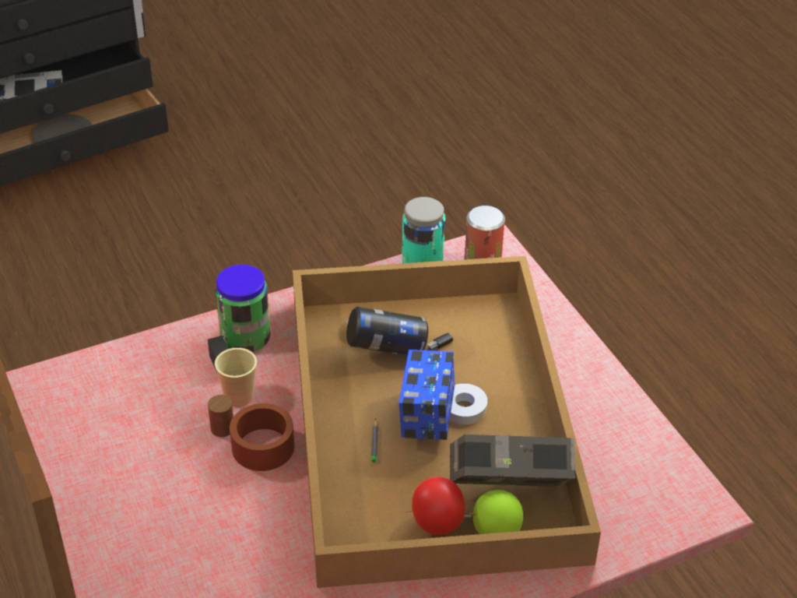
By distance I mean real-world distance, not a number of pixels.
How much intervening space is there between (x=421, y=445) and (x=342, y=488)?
148 mm

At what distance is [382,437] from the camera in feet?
7.16

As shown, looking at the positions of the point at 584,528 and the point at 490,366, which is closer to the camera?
the point at 584,528

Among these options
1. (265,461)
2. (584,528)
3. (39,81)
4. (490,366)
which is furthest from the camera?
(39,81)

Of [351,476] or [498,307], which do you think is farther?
[498,307]

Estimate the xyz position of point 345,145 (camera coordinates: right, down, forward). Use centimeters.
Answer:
(-15.5, -45.4, 413.0)

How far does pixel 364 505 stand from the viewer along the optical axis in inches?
81.94

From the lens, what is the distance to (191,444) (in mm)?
2172

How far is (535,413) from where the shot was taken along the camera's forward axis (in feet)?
7.30

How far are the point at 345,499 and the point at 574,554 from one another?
1.149ft

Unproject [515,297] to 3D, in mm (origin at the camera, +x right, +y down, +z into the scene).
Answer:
(203, -3, 2430)

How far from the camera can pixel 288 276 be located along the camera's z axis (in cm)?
369.0

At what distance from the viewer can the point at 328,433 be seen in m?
2.19

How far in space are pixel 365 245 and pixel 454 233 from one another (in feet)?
0.81

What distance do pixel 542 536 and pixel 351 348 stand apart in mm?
532

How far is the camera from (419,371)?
216.1cm

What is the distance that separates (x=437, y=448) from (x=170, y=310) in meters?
1.57

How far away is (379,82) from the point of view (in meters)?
4.38

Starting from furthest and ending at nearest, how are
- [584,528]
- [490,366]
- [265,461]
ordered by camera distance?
[490,366]
[265,461]
[584,528]

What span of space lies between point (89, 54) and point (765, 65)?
6.934 feet

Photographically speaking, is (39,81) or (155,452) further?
(39,81)

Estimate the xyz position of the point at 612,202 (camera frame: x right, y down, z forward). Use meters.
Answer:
(0.604, -0.273, 3.943)

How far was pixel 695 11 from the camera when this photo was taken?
4723 mm
